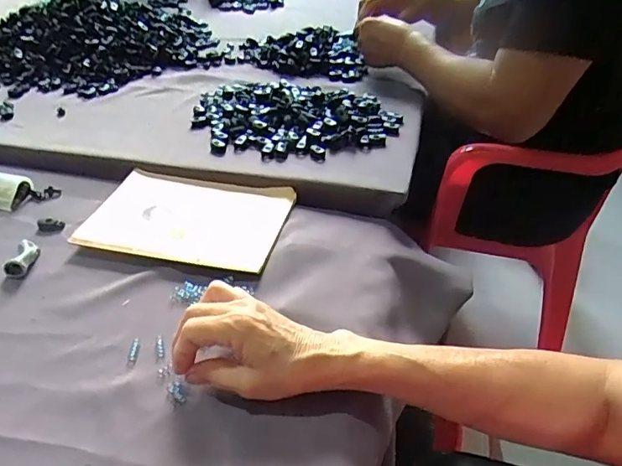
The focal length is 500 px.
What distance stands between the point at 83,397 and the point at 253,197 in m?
0.277

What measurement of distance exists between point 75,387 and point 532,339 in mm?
1058

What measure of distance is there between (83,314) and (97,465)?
0.156 m

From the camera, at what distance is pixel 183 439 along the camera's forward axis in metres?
0.365

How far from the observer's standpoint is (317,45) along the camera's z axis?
0.887m

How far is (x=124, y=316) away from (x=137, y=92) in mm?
485

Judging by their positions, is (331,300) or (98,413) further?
(331,300)

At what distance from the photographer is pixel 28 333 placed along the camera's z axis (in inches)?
17.66

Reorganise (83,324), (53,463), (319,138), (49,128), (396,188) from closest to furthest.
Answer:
(53,463) < (83,324) < (396,188) < (319,138) < (49,128)

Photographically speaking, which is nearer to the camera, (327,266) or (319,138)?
(327,266)

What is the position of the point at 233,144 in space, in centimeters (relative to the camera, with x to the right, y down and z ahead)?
(-10.2, -11.6, 66.0)

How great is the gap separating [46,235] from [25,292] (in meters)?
0.086

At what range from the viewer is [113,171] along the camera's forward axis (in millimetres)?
643

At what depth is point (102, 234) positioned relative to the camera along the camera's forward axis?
536 mm

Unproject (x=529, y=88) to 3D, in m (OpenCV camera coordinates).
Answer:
(0.288, -0.191, 0.663)

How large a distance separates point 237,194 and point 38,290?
0.754 feet

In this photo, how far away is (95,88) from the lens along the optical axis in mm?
815

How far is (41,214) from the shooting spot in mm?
593

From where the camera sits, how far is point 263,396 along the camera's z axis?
367 millimetres

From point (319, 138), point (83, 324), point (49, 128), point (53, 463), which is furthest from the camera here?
point (49, 128)

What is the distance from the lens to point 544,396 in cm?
36.6

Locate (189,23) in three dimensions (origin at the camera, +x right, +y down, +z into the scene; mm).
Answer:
(-255, -438, 1050)

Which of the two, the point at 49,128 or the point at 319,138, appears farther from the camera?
the point at 49,128
